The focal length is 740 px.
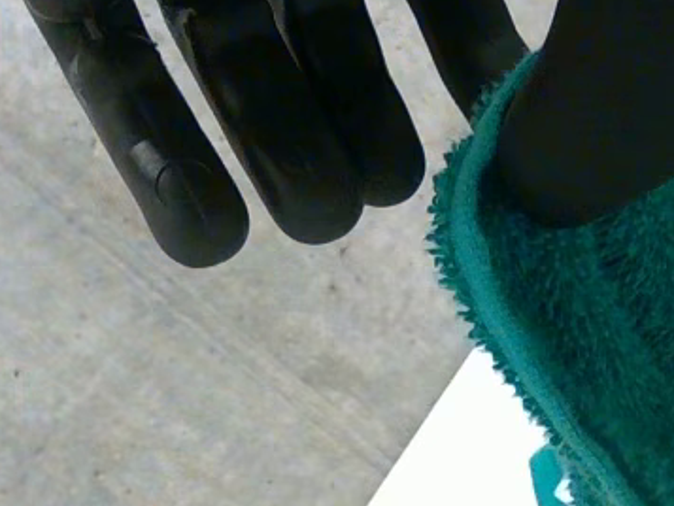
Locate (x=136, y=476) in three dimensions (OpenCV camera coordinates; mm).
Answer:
(-171, 192, 654)

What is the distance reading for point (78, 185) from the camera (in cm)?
69.3

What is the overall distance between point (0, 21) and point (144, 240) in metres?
0.244

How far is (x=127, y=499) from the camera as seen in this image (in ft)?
2.128

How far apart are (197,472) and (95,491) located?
8.4 centimetres

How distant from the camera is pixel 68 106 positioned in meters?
0.707

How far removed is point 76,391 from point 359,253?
0.289m

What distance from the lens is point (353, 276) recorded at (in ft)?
2.441

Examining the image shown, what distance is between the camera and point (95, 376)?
2.175ft

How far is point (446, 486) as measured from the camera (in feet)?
1.859

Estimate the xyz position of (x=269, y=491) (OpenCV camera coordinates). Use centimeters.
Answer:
(-6.0, 21.6, 68.0)

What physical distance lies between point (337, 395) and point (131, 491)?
199 millimetres

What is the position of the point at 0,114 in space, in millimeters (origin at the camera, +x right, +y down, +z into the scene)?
(-301, -125, 689)

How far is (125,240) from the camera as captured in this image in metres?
0.694

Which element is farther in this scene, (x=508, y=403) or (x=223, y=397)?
(x=223, y=397)

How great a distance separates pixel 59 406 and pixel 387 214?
35.5cm

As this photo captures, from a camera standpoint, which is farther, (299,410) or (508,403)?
(299,410)

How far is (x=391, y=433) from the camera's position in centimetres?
72.0

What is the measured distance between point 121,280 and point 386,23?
1.296ft

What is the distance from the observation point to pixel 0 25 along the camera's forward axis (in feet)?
2.315
